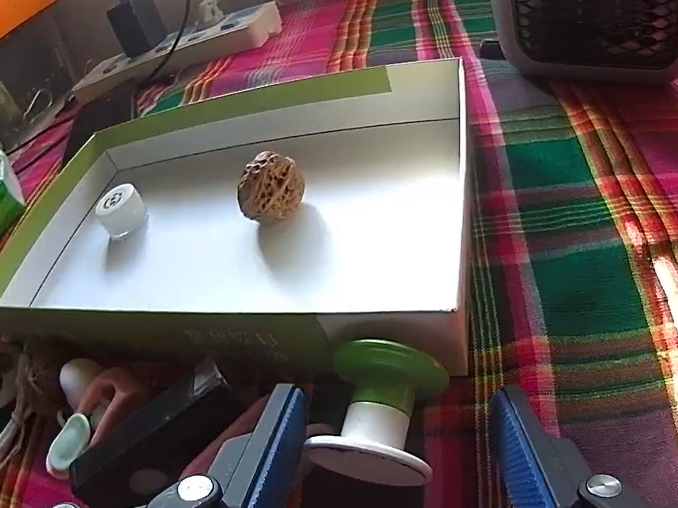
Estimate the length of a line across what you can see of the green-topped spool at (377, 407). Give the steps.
Physical size ≈ 3.8 cm
Edge pixels: (365, 479), (389, 341)
Apparent size = √((389 − 365)² + (479 − 341)²) = 140 px
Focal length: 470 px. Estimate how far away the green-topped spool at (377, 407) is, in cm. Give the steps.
Depth = focal length × physical size / apparent size = 470 × 3.8 / 140 = 12.8 cm
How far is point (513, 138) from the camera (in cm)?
21.8
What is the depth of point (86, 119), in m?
0.362
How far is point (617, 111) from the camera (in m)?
0.220
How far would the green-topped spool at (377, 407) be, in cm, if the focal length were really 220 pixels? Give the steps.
Depth = focal length × physical size / apparent size = 220 × 3.8 / 140 = 6.0 cm
